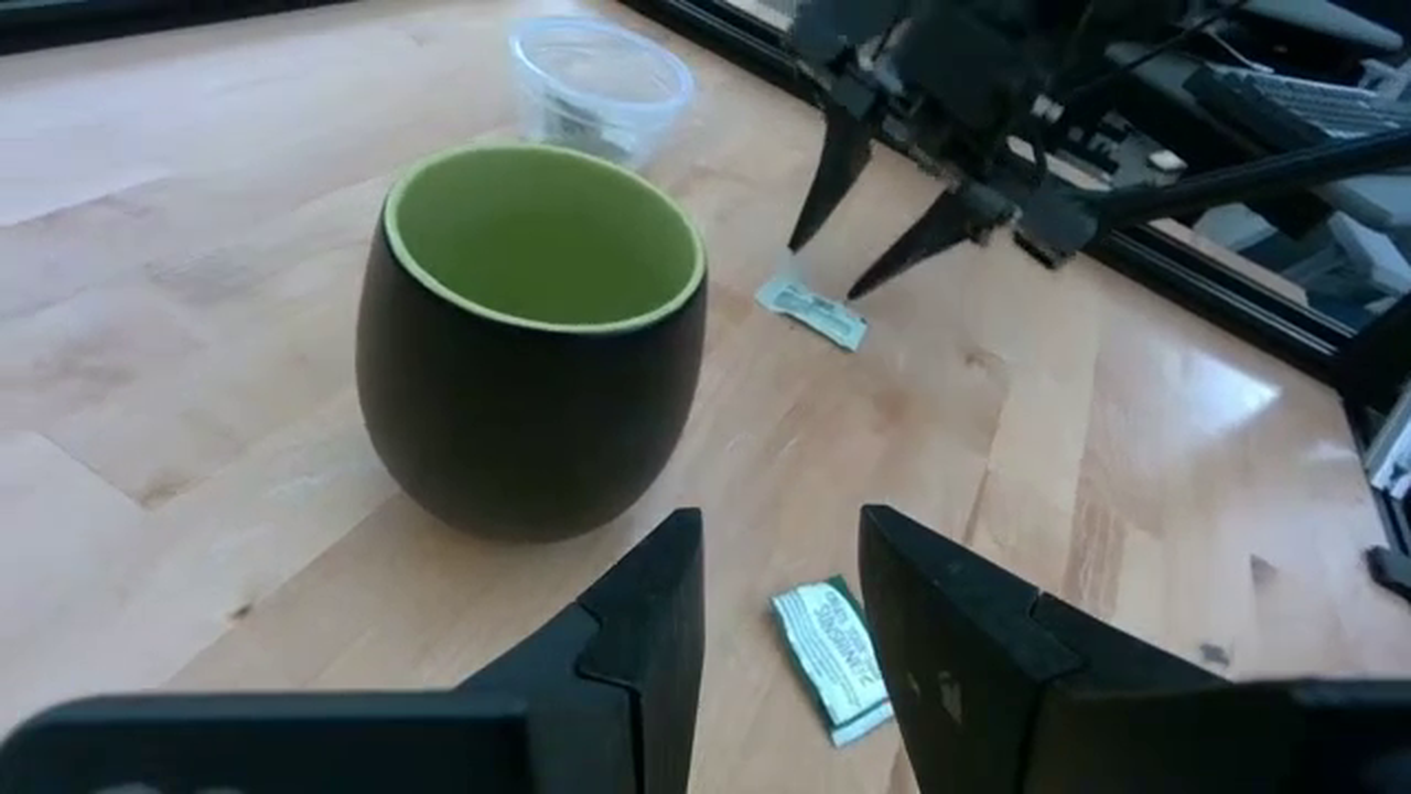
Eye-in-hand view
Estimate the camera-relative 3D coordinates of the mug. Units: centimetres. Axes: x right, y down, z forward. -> (-4.0, -1.7, 16.6)
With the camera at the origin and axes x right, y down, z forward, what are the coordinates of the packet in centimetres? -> (4.4, 8.6, 24.9)
